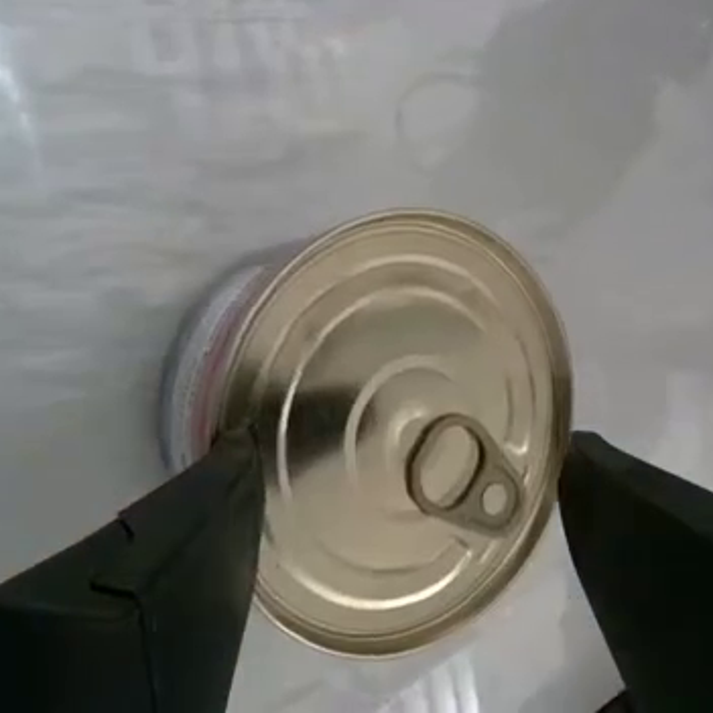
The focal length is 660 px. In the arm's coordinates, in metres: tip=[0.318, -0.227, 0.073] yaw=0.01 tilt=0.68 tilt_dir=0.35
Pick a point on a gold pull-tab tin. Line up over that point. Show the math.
Gold pull-tab tin: at (391, 429)
Spot straight below the gripper: (377, 457)
Error right in the image ≈ 0.003 m
Error up in the image ≈ 0.005 m
Image right, in the arm's axes = (cos(yaw), sin(yaw)) = (cos(0.01), sin(0.01)) = (1.000, 0.010)
Image up, in the arm's axes = (-sin(yaw), cos(yaw)) = (-0.010, 1.000)
Move = error right × image right + error up × image up = 0.003 × (1.000, 0.010) + 0.005 × (-0.010, 1.000) = (0.003, 0.005) m
Goal = tip + move = (0.318, -0.227) + (0.003, 0.005) = (0.321, -0.222) m
Length of the move = √(0.003² + 0.005²) = 0.006 m
Lined up to begin with (within 0.02 m)? 0.006 < 0.02, so yes
